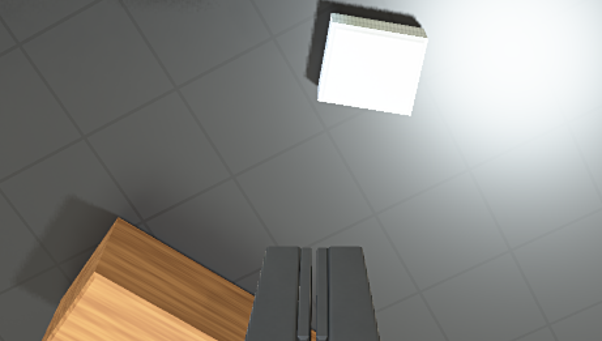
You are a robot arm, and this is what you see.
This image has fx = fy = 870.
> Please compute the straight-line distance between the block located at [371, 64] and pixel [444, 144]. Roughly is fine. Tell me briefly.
40 millimetres or so.
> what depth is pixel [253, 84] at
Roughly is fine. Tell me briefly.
253 millimetres from the camera.
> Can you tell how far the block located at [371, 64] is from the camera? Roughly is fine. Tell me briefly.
Estimated at 237 millimetres.
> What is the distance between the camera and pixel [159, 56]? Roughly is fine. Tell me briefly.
Roughly 250 millimetres.
